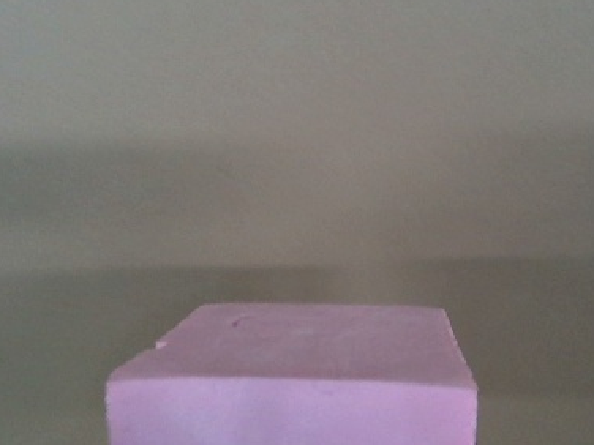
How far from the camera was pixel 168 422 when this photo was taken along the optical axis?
0.108 m

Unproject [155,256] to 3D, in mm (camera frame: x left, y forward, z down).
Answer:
(56, 254, 14)

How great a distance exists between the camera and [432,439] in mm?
103

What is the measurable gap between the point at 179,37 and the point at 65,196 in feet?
0.257

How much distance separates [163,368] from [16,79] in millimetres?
168

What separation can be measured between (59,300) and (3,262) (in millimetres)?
26

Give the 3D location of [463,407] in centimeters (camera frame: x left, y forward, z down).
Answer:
(-2.9, 10.2, 3.2)

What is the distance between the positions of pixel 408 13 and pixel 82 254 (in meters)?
0.159

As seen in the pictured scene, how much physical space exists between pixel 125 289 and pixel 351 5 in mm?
144

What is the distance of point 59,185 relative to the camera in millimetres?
248

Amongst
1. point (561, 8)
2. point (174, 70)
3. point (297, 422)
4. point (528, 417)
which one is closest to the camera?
point (297, 422)

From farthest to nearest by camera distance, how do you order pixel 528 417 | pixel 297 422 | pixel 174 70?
pixel 528 417, pixel 174 70, pixel 297 422

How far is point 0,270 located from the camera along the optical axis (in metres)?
0.263

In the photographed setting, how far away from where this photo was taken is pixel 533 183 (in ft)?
0.733

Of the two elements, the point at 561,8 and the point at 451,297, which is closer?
the point at 561,8

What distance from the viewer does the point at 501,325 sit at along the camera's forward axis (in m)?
0.241

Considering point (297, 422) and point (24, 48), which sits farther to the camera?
point (24, 48)

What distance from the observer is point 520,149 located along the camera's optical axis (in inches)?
8.69

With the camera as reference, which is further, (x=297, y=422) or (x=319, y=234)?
(x=319, y=234)

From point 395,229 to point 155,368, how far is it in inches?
5.61

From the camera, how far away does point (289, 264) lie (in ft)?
0.814

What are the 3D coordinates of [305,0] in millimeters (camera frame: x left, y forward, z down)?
(-3, 216, -78)

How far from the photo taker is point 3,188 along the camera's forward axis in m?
0.251
